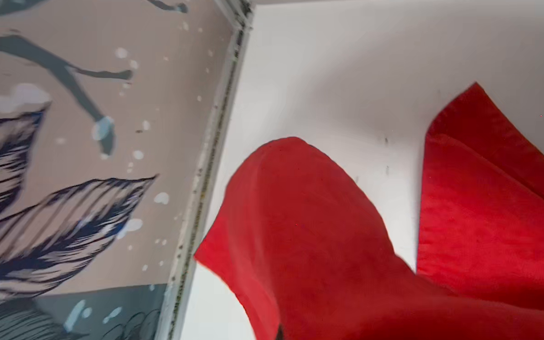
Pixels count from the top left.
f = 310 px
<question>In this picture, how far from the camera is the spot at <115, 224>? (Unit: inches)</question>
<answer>15.8 in</answer>
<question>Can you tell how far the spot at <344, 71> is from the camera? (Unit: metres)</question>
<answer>0.430 m</answer>
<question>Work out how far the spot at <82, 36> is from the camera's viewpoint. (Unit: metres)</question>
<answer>0.337 m</answer>
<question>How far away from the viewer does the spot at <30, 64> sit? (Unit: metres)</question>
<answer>0.298 m</answer>
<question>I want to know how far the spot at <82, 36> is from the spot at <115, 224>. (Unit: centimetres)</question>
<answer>20.4 cm</answer>
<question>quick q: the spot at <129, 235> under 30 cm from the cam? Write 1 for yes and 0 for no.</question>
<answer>0</answer>
